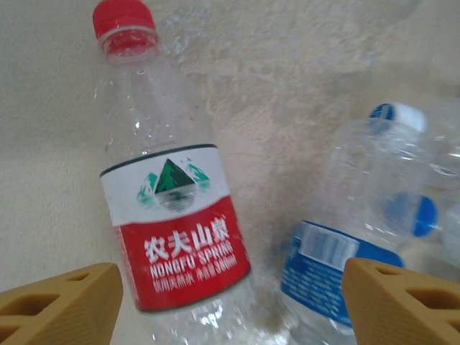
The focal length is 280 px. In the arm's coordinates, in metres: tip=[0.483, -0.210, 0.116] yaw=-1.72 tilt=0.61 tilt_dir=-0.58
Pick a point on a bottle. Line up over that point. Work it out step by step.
Bottle: pixel (187, 267)
Going straight down, the gripper lands at: (210, 255)
Gap right in the image ≈ -0.009 m
Gap up in the image ≈ -0.004 m
Image right, in the arm's axes = (cos(yaw), sin(yaw)) = (cos(-1.72), sin(-1.72)) = (-0.149, -0.989)
Image up, in the arm's axes = (-sin(yaw), cos(yaw)) = (0.989, -0.149)
Move = gap right · image right + gap up · image up = -0.009 · (-0.149, -0.989) + (-0.004) · (0.989, -0.149) = (-0.003, 0.009) m
Goal = tip + move = (0.483, -0.210) + (-0.003, 0.009) = (0.480, -0.201) m
Distance to move = √((-0.003)² + 0.009²) = 0.009 m
Lined up before the move (within 0.02 m)? 0.009 < 0.02, so yes
